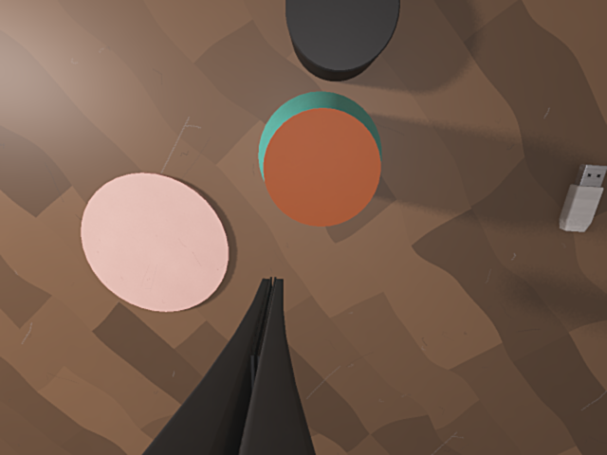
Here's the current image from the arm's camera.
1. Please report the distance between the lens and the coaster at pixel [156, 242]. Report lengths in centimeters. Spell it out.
Twenty centimetres.
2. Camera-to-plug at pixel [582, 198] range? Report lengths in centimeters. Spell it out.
Eighteen centimetres.
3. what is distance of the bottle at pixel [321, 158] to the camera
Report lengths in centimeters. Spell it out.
Eight centimetres.
